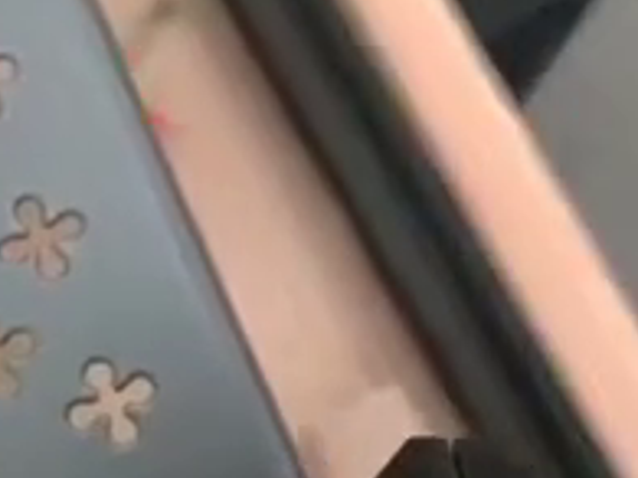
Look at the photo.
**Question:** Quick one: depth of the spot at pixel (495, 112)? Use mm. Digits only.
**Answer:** 243

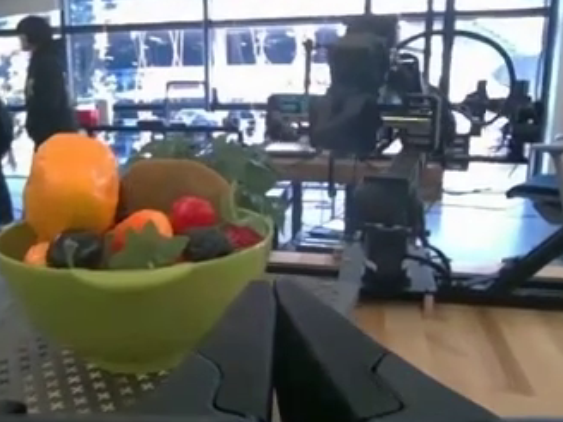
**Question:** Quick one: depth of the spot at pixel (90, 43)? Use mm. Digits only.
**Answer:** 4534

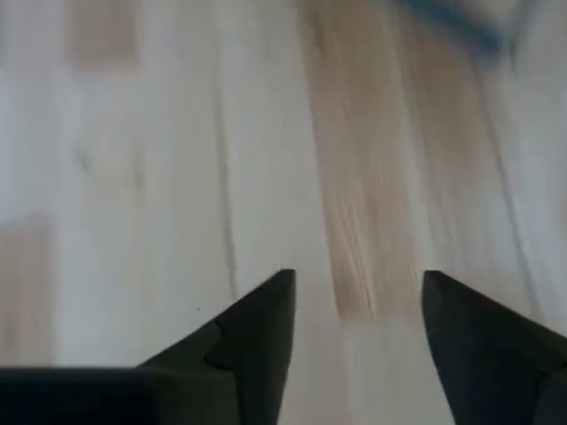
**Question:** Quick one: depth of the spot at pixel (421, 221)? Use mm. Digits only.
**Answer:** 170

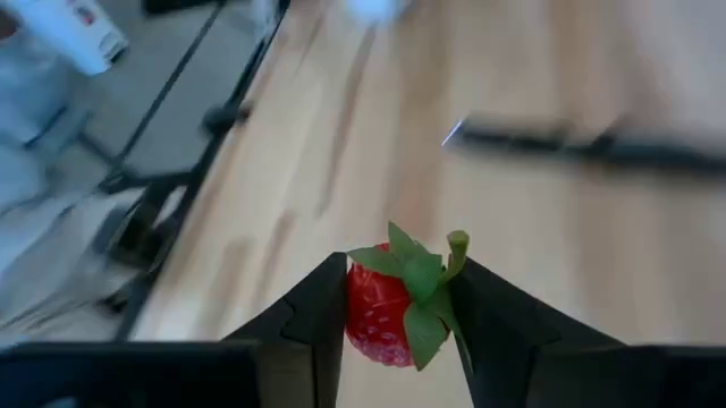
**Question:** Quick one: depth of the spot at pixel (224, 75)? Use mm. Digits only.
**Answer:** 472

